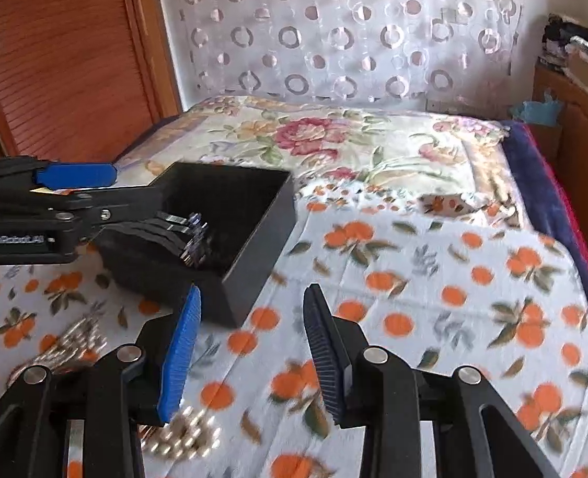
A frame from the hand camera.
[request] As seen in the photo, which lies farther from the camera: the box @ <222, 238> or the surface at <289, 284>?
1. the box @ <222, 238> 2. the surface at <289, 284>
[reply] 1
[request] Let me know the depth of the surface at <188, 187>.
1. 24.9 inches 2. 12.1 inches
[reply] 2
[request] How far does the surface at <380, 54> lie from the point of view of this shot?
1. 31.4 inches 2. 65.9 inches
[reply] 2
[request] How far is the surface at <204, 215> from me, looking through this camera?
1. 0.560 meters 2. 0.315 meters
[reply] 2
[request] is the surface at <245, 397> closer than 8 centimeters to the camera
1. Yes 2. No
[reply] 2
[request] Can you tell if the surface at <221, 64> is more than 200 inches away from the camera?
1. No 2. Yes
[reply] 1
